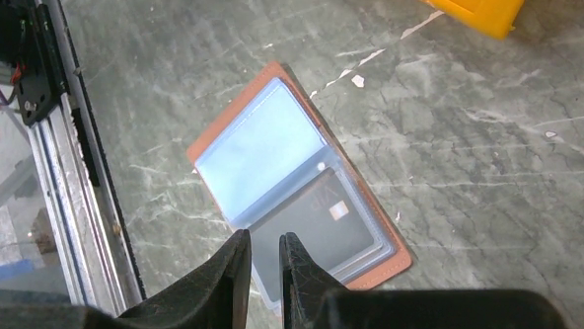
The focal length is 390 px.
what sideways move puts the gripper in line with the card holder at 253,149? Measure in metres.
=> Left 0.016 metres.
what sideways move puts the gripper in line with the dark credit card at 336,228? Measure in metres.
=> Right 0.038 metres.
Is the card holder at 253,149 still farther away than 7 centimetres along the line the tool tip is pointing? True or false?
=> True.
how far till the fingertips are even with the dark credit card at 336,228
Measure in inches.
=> 2.0 inches.
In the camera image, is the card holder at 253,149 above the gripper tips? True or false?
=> True.
